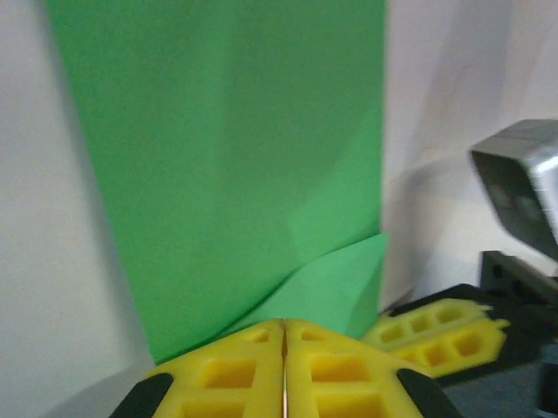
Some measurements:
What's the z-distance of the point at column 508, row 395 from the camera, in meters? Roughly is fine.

0.11m.

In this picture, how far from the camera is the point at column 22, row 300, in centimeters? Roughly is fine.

6cm.

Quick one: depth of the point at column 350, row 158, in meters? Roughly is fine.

0.12m.

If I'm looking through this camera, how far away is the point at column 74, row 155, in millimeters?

65mm.

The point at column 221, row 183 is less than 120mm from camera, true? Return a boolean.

True

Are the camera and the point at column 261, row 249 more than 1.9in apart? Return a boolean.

True

